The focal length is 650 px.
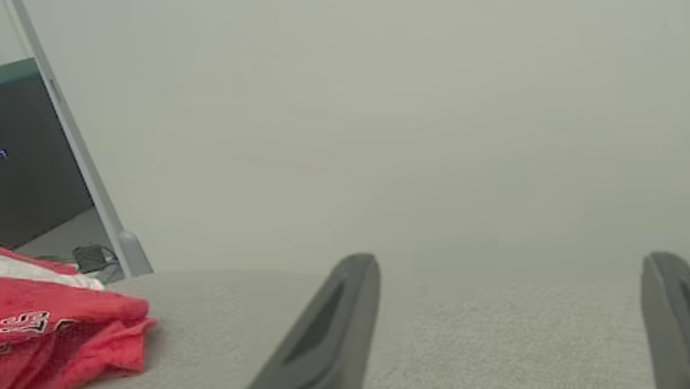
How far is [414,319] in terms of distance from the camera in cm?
40.7

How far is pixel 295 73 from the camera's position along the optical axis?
848 mm

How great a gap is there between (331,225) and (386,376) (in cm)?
57.8

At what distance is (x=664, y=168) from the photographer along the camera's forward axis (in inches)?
24.24

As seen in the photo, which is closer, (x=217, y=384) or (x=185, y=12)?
(x=217, y=384)

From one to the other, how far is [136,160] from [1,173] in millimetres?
1046

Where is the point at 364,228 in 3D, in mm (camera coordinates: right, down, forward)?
(27, 46, 889)

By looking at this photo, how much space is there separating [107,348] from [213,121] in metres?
0.554

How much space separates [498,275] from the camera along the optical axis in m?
0.788

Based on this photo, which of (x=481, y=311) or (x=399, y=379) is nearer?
(x=399, y=379)

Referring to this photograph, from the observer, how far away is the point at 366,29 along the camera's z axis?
0.764 meters

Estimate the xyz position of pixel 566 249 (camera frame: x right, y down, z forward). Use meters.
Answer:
(0.254, 0.064, 0.720)

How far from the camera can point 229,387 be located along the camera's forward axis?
391mm

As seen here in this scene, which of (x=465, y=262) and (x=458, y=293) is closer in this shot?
(x=458, y=293)

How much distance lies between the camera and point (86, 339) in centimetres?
45.5

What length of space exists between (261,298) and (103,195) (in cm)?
73.3

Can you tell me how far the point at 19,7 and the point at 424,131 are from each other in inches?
26.48

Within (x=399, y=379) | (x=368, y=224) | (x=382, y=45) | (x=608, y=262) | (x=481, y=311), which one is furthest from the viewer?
(x=368, y=224)

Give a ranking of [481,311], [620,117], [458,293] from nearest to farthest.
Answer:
[481,311]
[458,293]
[620,117]

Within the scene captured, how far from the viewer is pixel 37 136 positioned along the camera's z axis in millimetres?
2035

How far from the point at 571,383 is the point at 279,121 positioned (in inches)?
25.86

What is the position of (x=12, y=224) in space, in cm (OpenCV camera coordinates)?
(-86.8, 8.3, 197.7)

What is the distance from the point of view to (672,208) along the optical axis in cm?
62.6
